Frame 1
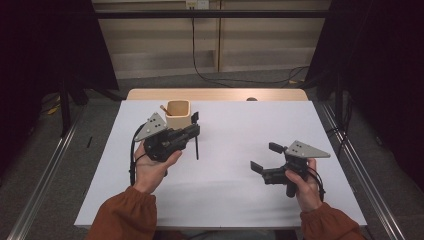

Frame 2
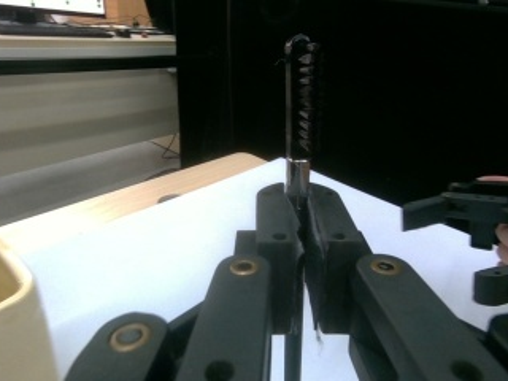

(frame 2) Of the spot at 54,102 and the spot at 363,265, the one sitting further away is the spot at 54,102.
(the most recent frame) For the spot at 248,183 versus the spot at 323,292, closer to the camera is the spot at 323,292.
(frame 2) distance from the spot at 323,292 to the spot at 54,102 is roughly 158.2 centimetres
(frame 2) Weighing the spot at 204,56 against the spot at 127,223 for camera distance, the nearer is the spot at 127,223.
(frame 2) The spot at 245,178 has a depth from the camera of 59.3 centimetres.
